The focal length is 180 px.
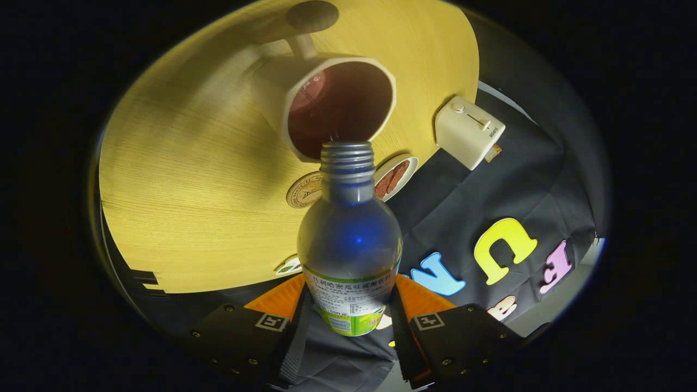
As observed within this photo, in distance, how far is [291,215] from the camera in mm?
380

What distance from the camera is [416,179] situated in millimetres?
736

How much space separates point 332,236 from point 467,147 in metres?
0.470

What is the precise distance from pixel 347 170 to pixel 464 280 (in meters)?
0.855

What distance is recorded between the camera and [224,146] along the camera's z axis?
16.1 centimetres

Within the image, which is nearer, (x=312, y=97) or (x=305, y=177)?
(x=312, y=97)

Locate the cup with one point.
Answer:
(332, 106)

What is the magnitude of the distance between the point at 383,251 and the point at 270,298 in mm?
84

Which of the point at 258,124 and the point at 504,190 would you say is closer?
the point at 258,124

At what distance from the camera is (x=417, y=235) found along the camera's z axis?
28.58 inches

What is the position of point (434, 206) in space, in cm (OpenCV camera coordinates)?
(34.5, 1.3, 70.4)

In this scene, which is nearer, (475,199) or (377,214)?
(377,214)

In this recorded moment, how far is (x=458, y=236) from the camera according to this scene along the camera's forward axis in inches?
25.79

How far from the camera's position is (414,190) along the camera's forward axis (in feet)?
2.425

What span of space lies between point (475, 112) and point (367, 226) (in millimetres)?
489

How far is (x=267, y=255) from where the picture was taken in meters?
0.454

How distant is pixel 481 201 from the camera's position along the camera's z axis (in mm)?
619

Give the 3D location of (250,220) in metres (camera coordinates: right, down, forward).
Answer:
(-0.193, 0.037, 0.298)
